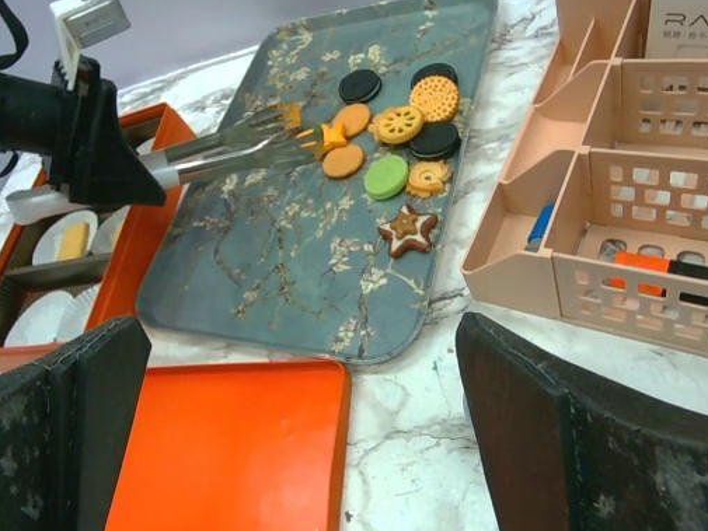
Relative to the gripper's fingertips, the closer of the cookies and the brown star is the brown star.
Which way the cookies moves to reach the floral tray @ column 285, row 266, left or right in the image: left.
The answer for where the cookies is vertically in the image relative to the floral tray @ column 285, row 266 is up.
